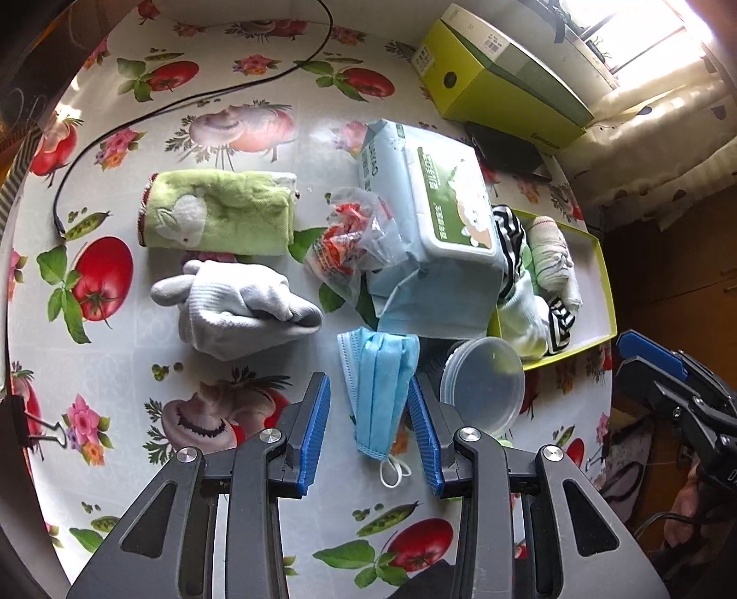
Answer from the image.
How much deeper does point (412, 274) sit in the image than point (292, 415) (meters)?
0.080m
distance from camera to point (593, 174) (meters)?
0.400m
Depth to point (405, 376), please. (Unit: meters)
0.162m
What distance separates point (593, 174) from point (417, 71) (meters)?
0.417m
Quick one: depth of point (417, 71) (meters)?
0.307m
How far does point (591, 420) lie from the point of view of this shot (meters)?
0.298m
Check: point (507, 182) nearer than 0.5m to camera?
Yes
